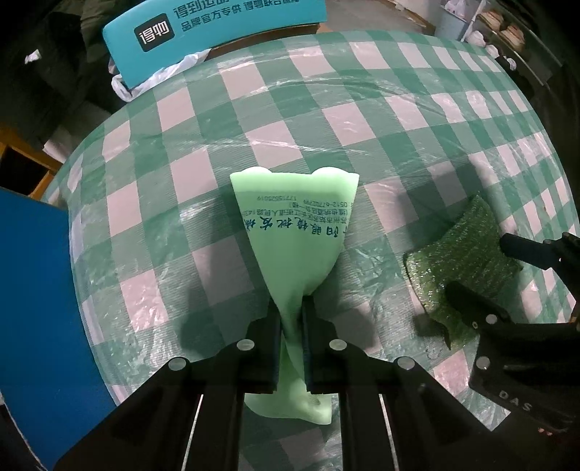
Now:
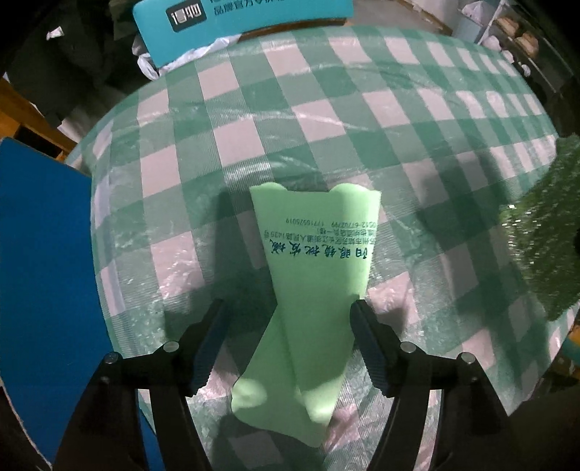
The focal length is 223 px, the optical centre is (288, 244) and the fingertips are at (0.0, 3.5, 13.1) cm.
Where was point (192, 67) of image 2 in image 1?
[152, 95]
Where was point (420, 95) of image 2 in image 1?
[389, 103]
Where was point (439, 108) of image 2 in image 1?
[411, 116]
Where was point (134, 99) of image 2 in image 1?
[100, 131]
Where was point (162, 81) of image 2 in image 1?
[125, 111]
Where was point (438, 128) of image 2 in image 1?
[408, 139]
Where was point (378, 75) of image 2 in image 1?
[341, 86]
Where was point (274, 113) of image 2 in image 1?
[227, 142]
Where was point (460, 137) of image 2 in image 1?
[434, 146]
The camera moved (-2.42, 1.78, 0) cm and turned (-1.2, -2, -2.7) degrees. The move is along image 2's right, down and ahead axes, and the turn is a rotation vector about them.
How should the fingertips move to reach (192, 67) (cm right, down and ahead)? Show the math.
Match in image 1: (152, 95)
Lens distortion: too large to triangulate
Estimated depth: about 13.7 cm
Right of the camera: about -8.5 cm
Down from the camera: about -15.8 cm
From the fingertips = (right, down, depth) - fingertips = (-8.5, -15.8, 13.7) - (0.0, 3.5, 13.1) = (-8.5, -19.3, 0.6) cm
Is that point where the fingertips would close? no
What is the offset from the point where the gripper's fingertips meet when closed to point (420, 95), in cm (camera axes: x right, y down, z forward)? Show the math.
Match in image 1: (389, 103)
Lens distortion: too large to triangulate
Estimated depth: about 14.0 cm
Right of the camera: about 11.9 cm
Down from the camera: about -13.5 cm
From the fingertips = (right, down, depth) - fingertips = (11.9, -13.5, 14.0) - (0.0, 3.5, 13.1) = (11.9, -17.0, 0.9) cm
Is that point where the fingertips would close? no
